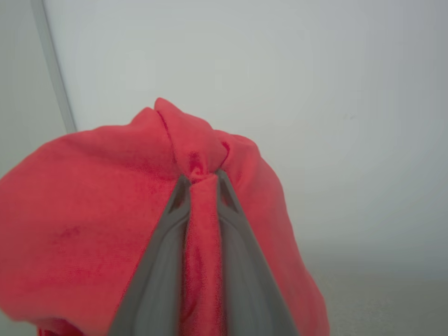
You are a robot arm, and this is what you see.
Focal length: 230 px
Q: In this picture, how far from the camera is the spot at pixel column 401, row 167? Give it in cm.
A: 48.6 cm
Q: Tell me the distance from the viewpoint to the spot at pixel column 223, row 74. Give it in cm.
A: 47.8 cm
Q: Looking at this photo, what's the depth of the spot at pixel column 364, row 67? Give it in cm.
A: 42.9 cm
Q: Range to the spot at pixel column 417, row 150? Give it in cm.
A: 46.8 cm
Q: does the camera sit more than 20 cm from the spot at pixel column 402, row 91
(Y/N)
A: Y
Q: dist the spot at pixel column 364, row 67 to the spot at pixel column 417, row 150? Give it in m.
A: 0.203 m
